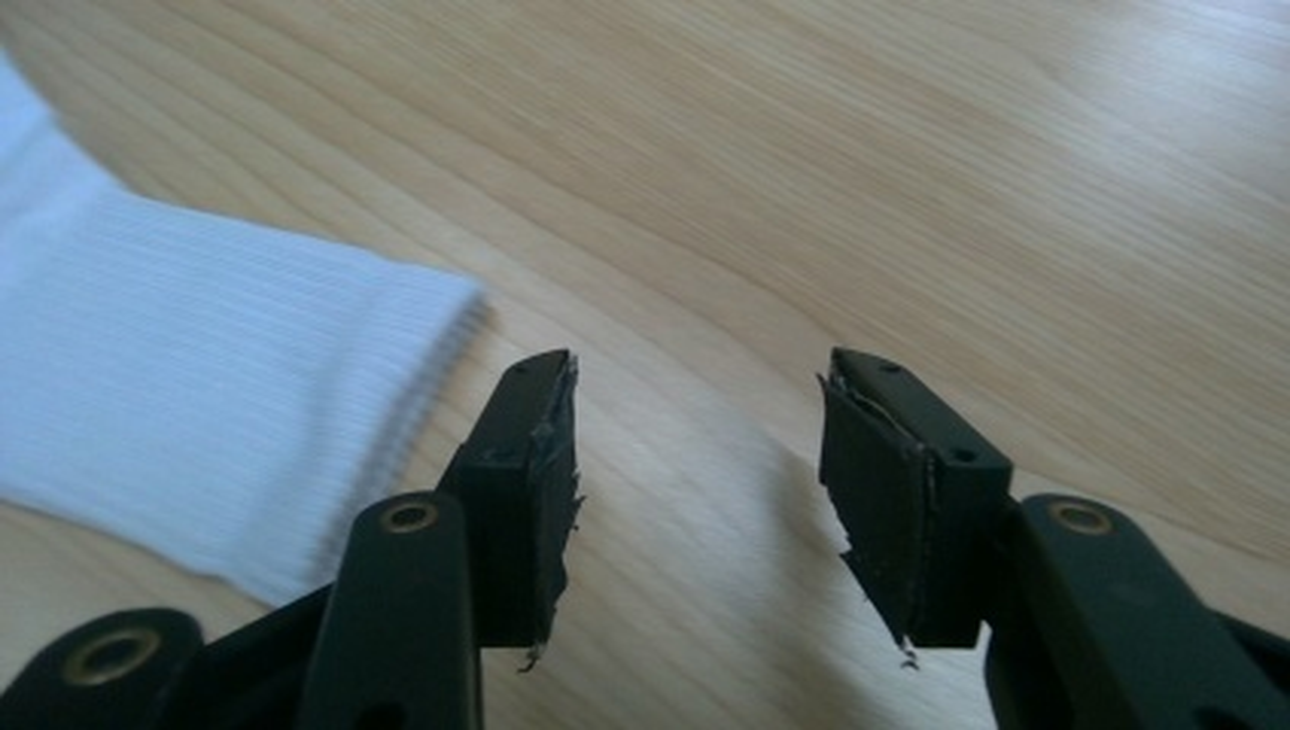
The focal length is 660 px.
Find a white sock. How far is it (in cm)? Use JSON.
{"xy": [229, 351], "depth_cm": 13.9}
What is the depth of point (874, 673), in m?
0.112
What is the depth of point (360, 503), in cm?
12.2
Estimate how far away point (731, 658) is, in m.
0.114
